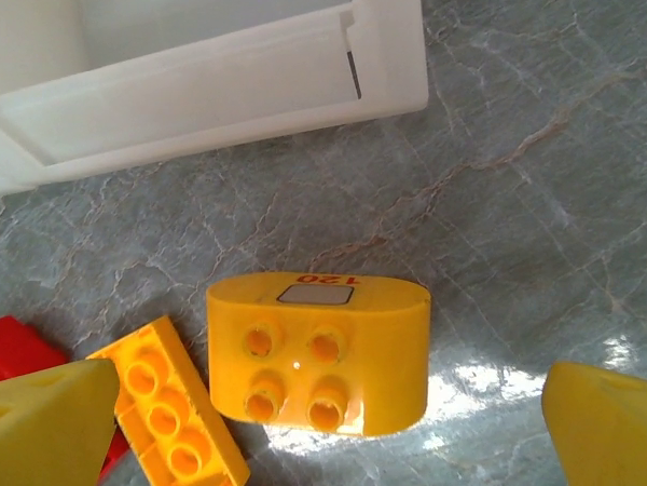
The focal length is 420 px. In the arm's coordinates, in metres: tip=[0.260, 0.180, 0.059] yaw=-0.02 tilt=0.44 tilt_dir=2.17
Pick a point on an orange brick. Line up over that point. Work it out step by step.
Orange brick: at (318, 353)
Spot straight below the gripper: (340, 368)
Gap right in the picture: about -0.005 m
Gap up in the picture: about 0.004 m
Picture right, in the arm's axes = (cos(yaw), sin(yaw)) = (cos(-0.02), sin(-0.02)) = (1.000, -0.020)
Picture up, in the arm's axes = (-sin(yaw), cos(yaw)) = (0.020, 1.000)
Move = gap right * picture right + gap up * picture up = -0.005 * (1.000, -0.020) + 0.004 * (0.020, 1.000) = (-0.005, 0.004) m
Target = tip + move = (0.260, 0.180) + (-0.005, 0.004) = (0.255, 0.184) m
Distance to move = sqrt((-0.005)^2 + 0.004^2) = 0.006 m
Lined up already (within 0.02 m)? 0.006 < 0.02, so yes
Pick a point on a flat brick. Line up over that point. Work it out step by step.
Flat brick: at (170, 410)
Spot straight below the gripper: (340, 368)
Gap right in the picture: about -0.064 m
Gap up in the picture: about -0.032 m
Picture right, in the arm's axes = (cos(yaw), sin(yaw)) = (cos(-0.02), sin(-0.02)) = (1.000, -0.020)
Picture up, in the arm's axes = (-sin(yaw), cos(yaw)) = (0.020, 1.000)
Move = gap right * picture right + gap up * picture up = -0.064 * (1.000, -0.020) + (-0.032) * (0.020, 1.000) = (-0.065, -0.031) m
Target = tip + move = (0.260, 0.180) + (-0.065, -0.031) = (0.195, 0.149) m
Distance to move = sqrt((-0.065)^2 + (-0.031)^2) = 0.072 m
Lined up already (within 0.02 m)? 0.072 >= 0.02, so no
